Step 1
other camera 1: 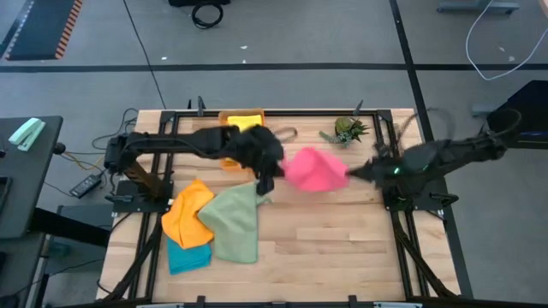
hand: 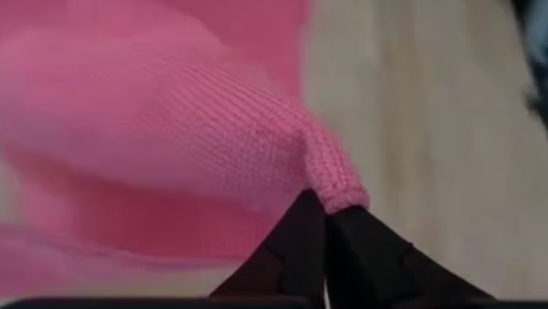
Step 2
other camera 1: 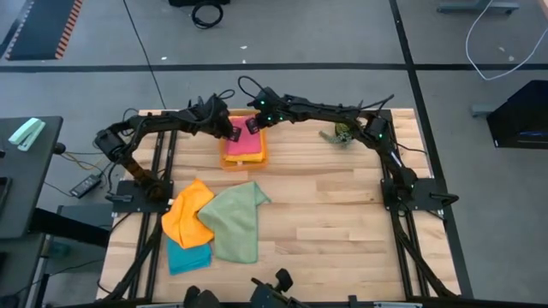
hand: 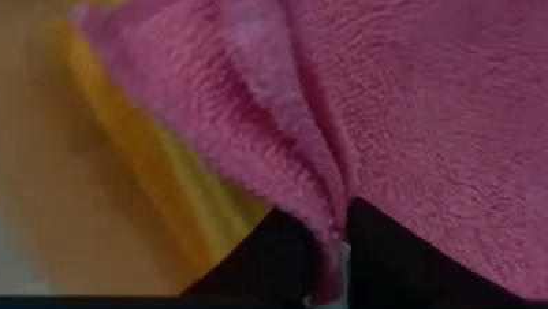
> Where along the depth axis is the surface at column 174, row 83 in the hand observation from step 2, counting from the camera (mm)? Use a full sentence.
The distance from the camera to the surface at column 174, row 83 in the hand observation from step 2 is 91 millimeters.
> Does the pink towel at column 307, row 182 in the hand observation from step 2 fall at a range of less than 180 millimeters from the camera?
yes
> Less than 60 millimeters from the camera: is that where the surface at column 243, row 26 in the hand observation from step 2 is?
no
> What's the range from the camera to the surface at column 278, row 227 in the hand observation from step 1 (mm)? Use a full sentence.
The camera is separated from the surface at column 278, row 227 in the hand observation from step 1 by 82 millimeters.
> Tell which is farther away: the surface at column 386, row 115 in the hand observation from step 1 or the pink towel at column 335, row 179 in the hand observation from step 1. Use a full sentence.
As for the surface at column 386, row 115 in the hand observation from step 1 and the pink towel at column 335, row 179 in the hand observation from step 1, the farther away is the surface at column 386, row 115 in the hand observation from step 1.
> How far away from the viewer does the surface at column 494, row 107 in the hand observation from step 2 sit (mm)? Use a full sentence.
The scene depth at the surface at column 494, row 107 in the hand observation from step 2 is 152 millimeters.
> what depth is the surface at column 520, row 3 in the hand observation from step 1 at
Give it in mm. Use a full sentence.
The surface at column 520, row 3 in the hand observation from step 1 appears at a camera distance of 533 millimeters.
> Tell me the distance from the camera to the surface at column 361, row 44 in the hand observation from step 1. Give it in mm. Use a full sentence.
The estimated depth of the surface at column 361, row 44 in the hand observation from step 1 from the camera is 452 millimeters.
